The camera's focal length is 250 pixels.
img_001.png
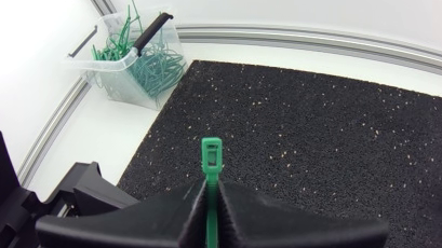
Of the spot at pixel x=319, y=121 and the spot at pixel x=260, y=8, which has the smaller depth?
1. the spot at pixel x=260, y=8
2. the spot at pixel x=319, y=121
2. the spot at pixel x=319, y=121
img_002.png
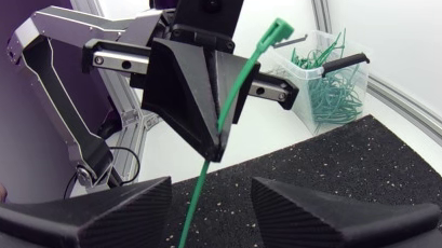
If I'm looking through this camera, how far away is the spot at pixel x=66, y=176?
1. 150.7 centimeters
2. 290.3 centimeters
1. 150.7 centimeters
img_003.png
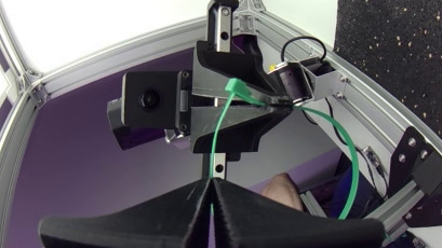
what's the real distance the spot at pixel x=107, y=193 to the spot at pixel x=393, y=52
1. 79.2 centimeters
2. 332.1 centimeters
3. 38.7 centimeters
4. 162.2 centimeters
4. 162.2 centimeters
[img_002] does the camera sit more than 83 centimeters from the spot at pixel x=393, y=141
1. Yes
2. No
2. No
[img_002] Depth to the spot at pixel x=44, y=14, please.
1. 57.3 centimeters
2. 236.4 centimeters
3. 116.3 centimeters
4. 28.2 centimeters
4. 28.2 centimeters
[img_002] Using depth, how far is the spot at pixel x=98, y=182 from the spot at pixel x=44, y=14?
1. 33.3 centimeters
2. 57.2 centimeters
1. 33.3 centimeters
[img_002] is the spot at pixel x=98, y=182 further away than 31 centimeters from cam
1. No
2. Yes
2. Yes
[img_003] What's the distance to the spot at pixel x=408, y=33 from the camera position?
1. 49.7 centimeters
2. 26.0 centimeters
2. 26.0 centimeters
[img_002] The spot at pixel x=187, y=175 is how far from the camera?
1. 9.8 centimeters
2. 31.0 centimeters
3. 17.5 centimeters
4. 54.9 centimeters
4. 54.9 centimeters
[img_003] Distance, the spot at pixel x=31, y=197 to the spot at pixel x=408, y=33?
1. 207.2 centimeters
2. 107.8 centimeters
1. 207.2 centimeters
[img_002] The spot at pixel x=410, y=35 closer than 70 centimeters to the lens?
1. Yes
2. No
1. Yes
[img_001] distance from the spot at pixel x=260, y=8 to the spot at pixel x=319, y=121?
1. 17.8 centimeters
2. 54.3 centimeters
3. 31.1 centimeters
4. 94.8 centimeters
3. 31.1 centimeters
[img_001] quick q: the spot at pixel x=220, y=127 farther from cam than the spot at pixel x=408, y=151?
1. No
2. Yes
2. Yes
